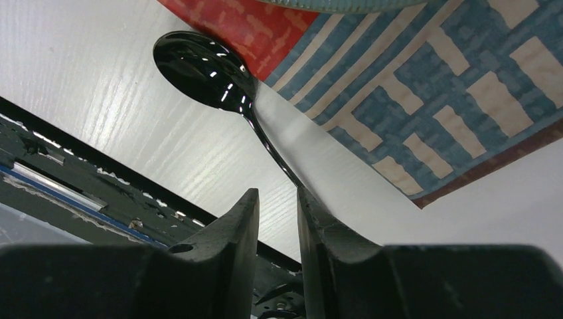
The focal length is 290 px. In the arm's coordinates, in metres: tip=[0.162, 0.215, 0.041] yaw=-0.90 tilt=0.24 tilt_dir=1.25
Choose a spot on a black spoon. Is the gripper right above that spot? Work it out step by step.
Black spoon: at (204, 69)
Where the gripper would land: (285, 150)
Gap right in the picture ≈ -0.037 m
Gap up in the picture ≈ 0.056 m
Picture right, in the arm's axes = (cos(yaw), sin(yaw)) = (cos(-0.90), sin(-0.90)) = (0.622, -0.783)
Picture up, in the arm's axes = (-sin(yaw), cos(yaw)) = (0.783, 0.622)
Move = gap right · picture right + gap up · picture up = -0.037 · (0.622, -0.783) + 0.056 · (0.783, 0.622) = (0.021, 0.064) m
Goal = tip + move = (0.162, 0.215) + (0.021, 0.064) = (0.183, 0.279) m
Length of the move = √(0.021² + 0.064²) = 0.067 m
Lined up (within 0.02 m)? 0.067 ≥ 0.02, so no
